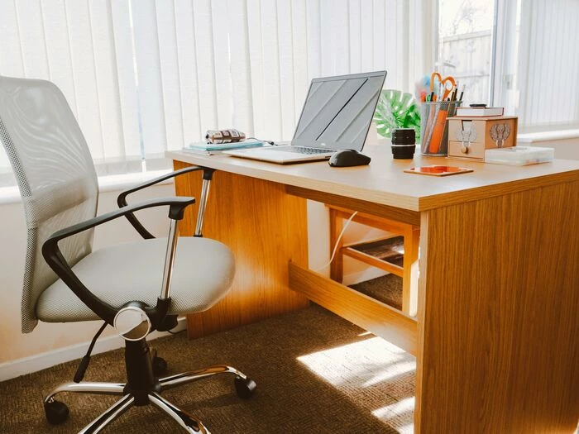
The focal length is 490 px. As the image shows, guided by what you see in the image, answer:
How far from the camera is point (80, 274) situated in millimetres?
1289

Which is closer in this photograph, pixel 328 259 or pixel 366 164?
pixel 366 164

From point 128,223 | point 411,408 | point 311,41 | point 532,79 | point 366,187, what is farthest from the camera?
point 532,79

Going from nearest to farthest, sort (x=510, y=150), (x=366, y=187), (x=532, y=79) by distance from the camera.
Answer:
1. (x=366, y=187)
2. (x=510, y=150)
3. (x=532, y=79)

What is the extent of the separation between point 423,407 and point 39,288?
92 cm

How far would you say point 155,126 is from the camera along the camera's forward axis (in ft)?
6.62

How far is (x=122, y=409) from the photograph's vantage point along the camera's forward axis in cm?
138

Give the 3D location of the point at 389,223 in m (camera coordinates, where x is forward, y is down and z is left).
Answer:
(2.22, 0.03, -0.45)

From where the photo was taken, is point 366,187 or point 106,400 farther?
point 106,400

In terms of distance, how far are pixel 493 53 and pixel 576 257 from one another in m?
2.44

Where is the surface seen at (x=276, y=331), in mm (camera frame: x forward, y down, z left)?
(2154, 498, 56)

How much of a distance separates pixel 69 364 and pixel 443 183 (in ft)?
5.30

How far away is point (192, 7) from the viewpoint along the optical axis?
6.55 feet

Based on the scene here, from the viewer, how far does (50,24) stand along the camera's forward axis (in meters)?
1.76

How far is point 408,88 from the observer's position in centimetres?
270

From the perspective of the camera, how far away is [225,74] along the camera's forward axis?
212 centimetres

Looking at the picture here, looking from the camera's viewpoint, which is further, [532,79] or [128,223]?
[532,79]

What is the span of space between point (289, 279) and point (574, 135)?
8.19 ft

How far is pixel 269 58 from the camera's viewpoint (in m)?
2.22

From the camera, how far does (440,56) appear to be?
9.33ft

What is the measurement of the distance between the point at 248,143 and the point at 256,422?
95cm

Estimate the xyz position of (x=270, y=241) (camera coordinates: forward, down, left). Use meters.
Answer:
(2.21, 0.11, 0.08)

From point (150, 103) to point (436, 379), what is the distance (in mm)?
1524
